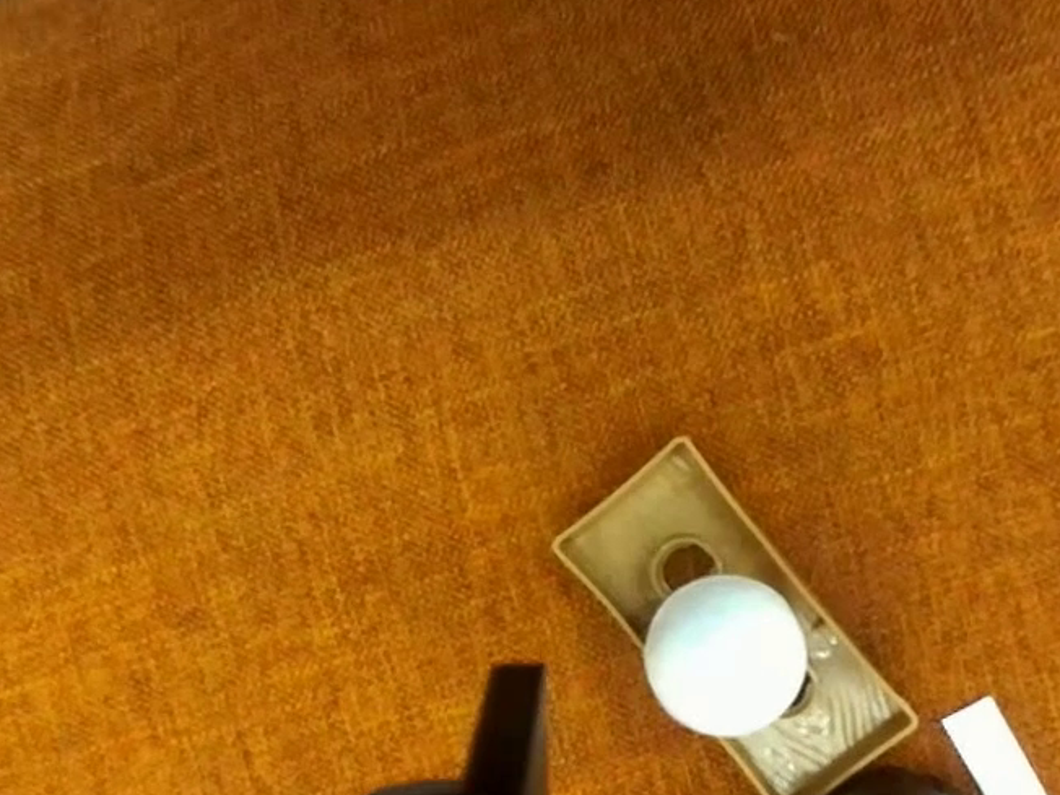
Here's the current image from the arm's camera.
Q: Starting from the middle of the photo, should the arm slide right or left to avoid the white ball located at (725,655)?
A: Left
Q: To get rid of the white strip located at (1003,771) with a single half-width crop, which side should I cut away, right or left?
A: Right
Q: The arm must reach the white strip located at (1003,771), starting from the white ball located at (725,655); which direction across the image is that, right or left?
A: Right
